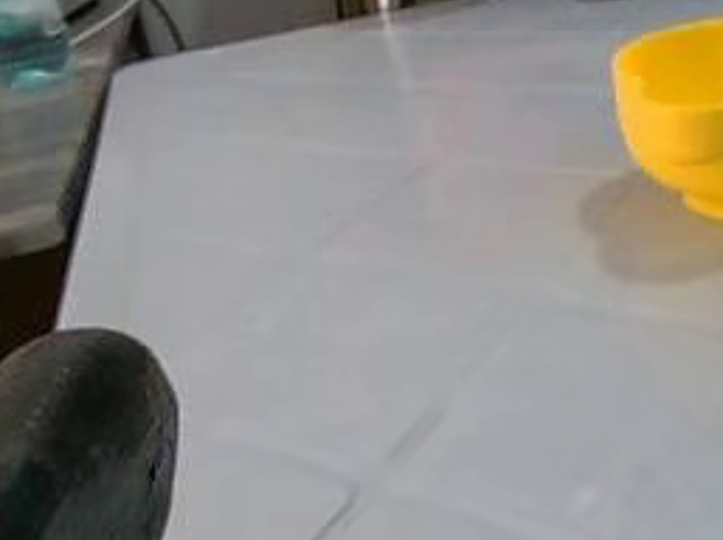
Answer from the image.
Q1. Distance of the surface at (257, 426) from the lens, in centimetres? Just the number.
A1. 33.4

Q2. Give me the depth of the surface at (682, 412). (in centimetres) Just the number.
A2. 29.8

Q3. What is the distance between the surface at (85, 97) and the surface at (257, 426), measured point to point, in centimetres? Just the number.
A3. 49.0

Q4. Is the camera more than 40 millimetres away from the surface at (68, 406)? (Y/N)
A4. Y

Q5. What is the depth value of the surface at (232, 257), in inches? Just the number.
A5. 18.4

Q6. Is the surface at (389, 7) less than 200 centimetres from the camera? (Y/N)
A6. Y

